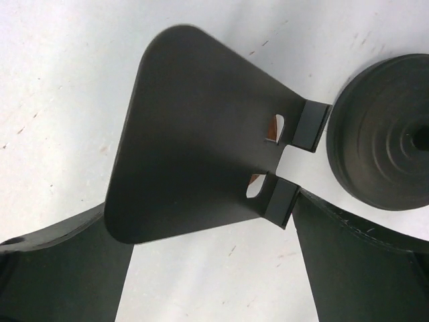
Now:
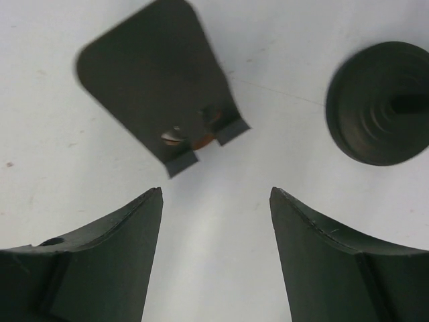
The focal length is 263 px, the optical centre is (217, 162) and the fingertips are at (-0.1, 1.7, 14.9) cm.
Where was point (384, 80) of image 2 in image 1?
[406, 105]
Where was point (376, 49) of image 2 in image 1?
[400, 63]
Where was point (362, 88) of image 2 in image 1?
[378, 114]
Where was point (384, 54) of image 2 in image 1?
[409, 71]
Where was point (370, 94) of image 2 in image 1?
[387, 123]
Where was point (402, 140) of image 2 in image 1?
[420, 183]
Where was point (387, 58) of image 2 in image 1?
[412, 75]
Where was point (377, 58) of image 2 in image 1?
[400, 75]
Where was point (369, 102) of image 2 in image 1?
[386, 134]
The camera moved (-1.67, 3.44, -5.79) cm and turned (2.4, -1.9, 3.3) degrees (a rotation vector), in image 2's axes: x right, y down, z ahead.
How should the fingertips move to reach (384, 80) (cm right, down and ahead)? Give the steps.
In image 1: (406, 105)
Lens distortion: small
With the camera's turn undone = (406, 105) rotated by (-2.4, 1.9, -3.3) degrees = (414, 104)
Disparity in x = 414 − 384 = 30 px
Pixels from centre = 414 − 217 = 197 px
Depth = (focal length × move right − pixels from centre × move ahead) / disparity = (263 × (-1.67) − 197 × (-5.79)) / 30 = (-439.21 − (-1140.63)) / 30 = 701.42 / 30 = 23.4 cm
Right of the camera ≈ 15.1 cm
Down from the camera ≈ -7.5 cm
Offset = (right, down, depth) − fingertips = (15.1, -7.5, 23.4) − (-0.1, 1.7, 14.9) = (15.2, -9.2, 8.5) cm
Would the fingertips close on that exact spot? no
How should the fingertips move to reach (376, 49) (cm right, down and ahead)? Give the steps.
In image 1: (400, 63)
Lens distortion: small
With the camera's turn undone = (400, 63) rotated by (-2.4, 1.9, -3.3) degrees = (404, 63)
Disparity in x = 404 − 376 = 28 px
Pixels from centre = 404 − 217 = 187 px
Depth = (focal length × move right − pixels from centre × move ahead) / disparity = (263 × (-1.67) − 187 × (-5.79)) / 28 = (-439.21 − (-1082.73)) / 28 = 643.52 / 28 = 23.0 cm
Right of the camera ≈ 14.1 cm
Down from the camera ≈ -10.0 cm
Offset = (right, down, depth) − fingertips = (14.1, -10.0, 23.0) − (-0.1, 1.7, 14.9) = (14.2, -11.7, 8.1) cm
Would the fingertips close on that exact spot? no
